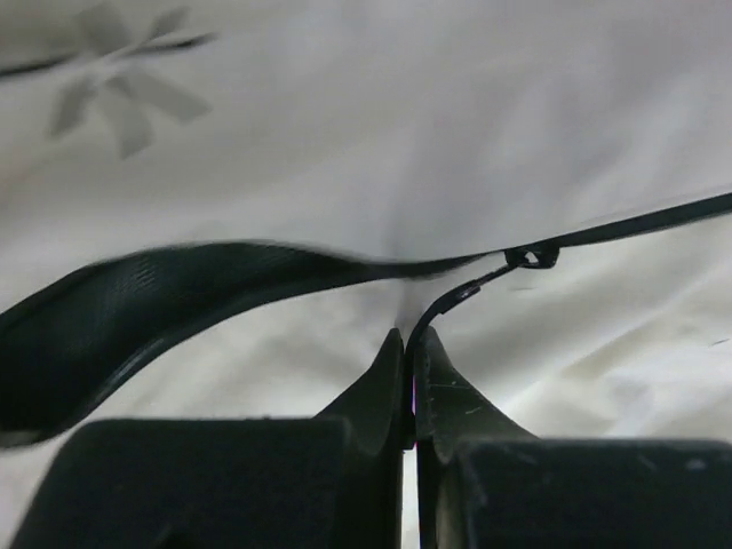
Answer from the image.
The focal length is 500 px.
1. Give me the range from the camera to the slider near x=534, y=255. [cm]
18.4 cm
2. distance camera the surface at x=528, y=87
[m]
0.152 m
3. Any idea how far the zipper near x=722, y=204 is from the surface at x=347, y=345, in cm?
15.5 cm
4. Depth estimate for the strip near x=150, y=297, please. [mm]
191 mm
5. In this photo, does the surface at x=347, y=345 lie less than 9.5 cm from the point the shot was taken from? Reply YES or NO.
NO
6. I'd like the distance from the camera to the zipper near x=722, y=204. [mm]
172 mm
